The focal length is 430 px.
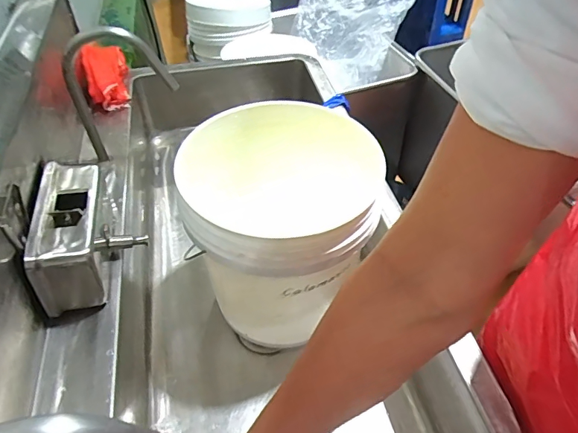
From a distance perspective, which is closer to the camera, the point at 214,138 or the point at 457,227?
the point at 457,227

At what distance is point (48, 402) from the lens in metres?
0.505

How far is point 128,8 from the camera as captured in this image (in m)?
1.884

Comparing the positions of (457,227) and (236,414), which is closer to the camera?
(457,227)

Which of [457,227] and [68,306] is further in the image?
[68,306]

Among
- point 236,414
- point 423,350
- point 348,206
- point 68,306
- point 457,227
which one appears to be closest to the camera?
point 457,227

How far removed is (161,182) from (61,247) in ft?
1.937

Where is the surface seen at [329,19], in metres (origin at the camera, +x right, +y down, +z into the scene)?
(0.163, -0.791, 1.722)

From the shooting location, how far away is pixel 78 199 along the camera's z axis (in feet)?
1.982

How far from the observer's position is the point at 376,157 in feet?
2.419

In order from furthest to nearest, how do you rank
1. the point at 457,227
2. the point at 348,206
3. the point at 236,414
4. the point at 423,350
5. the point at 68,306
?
the point at 348,206, the point at 236,414, the point at 68,306, the point at 423,350, the point at 457,227

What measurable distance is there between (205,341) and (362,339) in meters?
0.501

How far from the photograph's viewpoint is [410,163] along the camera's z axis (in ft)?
5.473

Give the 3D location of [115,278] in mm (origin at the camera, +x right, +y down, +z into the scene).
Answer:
(-254, 91, 630)

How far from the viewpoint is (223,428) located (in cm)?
66.6

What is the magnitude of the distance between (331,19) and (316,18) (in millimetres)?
57

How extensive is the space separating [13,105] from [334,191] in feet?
1.606

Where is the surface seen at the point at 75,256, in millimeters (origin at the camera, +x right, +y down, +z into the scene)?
(-262, 49, 527)

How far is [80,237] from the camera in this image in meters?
0.536

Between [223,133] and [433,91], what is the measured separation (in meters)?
1.025

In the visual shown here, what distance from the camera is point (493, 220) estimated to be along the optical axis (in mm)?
257

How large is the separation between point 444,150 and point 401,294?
0.359 feet

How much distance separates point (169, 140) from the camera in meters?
1.199
